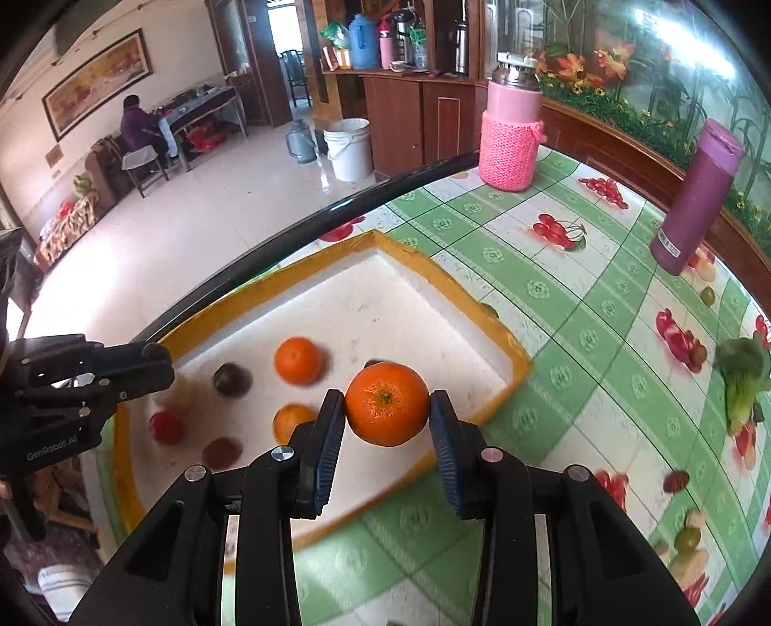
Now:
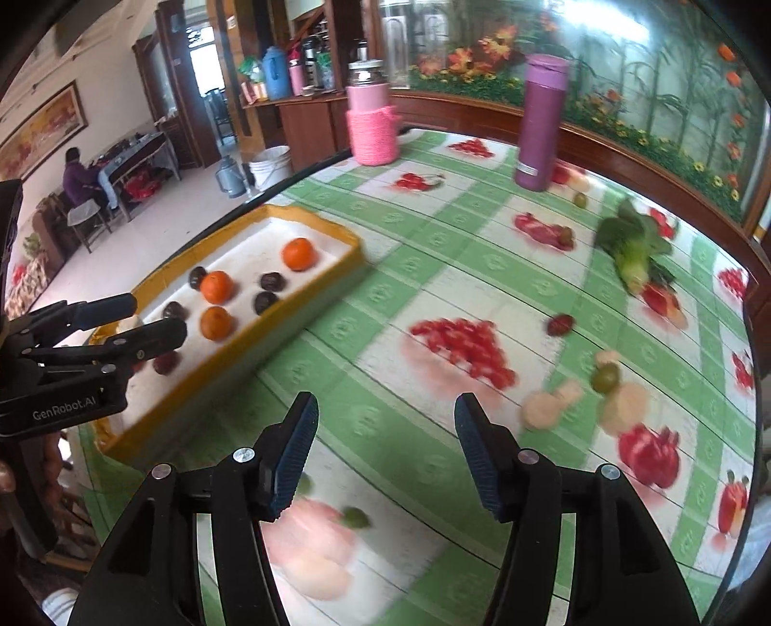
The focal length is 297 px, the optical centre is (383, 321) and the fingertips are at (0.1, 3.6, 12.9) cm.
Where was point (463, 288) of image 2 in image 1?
[609, 425]
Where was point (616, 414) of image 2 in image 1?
[681, 580]
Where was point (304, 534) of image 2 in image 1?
out of view
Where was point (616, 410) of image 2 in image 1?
[683, 577]
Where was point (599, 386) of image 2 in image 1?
[680, 545]
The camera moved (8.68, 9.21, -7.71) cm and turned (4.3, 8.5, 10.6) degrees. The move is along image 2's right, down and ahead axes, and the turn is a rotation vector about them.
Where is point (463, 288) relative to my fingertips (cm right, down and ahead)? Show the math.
In image 1: (609, 425)
Lens distortion: too large to triangulate
Depth by eye ≈ 26.4 cm
Right of the camera ≈ 7.4 cm
Down from the camera ≈ -3.0 cm
Offset = (right, down, depth) - fingertips = (7.4, -3.0, 26.4) - (0.1, 3.6, 12.9) = (7.3, -6.6, 13.5) cm
Between the fingers? no
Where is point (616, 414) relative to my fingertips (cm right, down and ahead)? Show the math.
In image 1: (681, 580)
Lens distortion: too large to triangulate
Depth by eye ≈ 15.6 cm
Right of the camera ≈ 16.7 cm
Down from the camera ≈ 6.7 cm
Offset = (right, down, depth) - fingertips = (16.7, 6.7, 15.6) - (0.1, 3.6, 12.9) = (16.6, 3.1, 2.7) cm
Between the fingers? no
